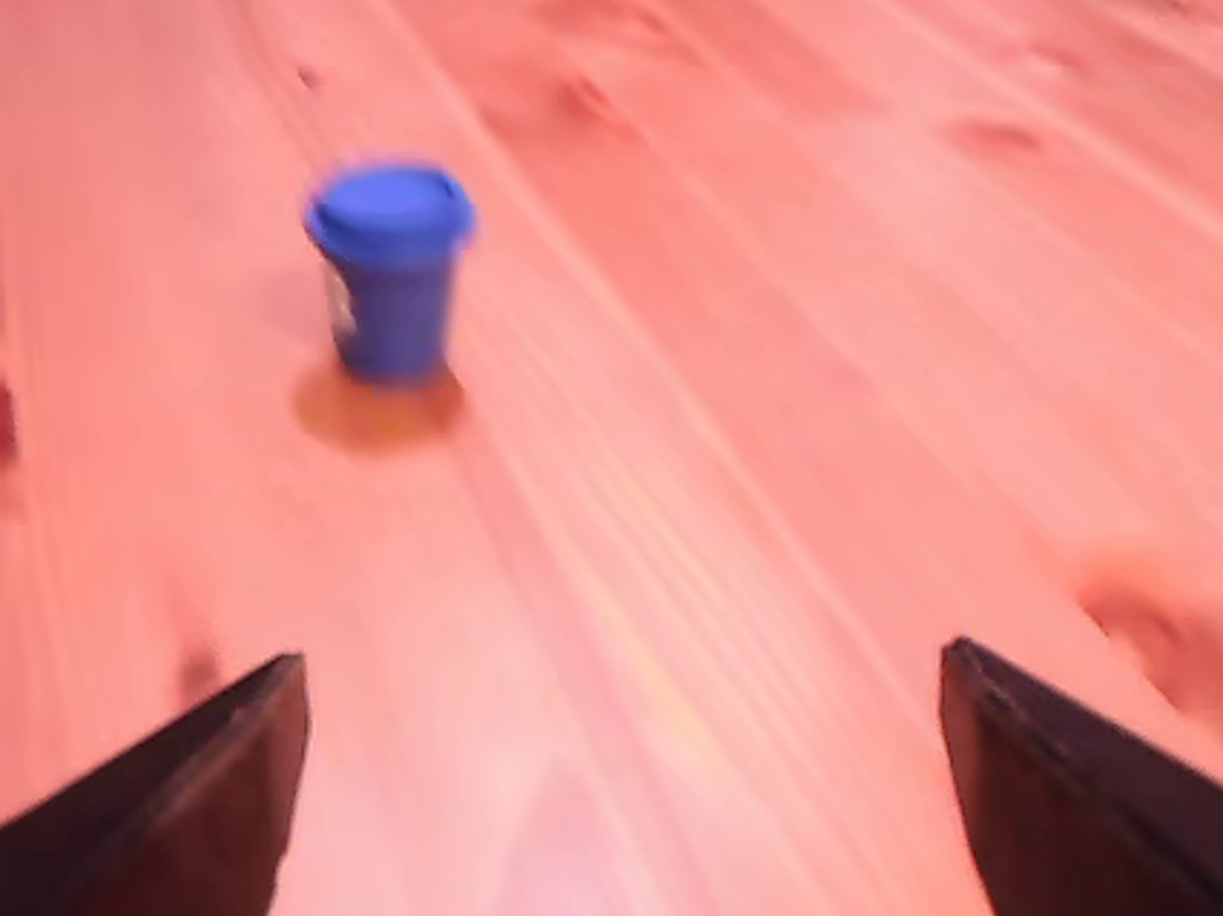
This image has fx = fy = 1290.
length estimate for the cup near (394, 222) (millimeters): 48
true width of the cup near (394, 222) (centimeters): 2.8
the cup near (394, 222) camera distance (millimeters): 266
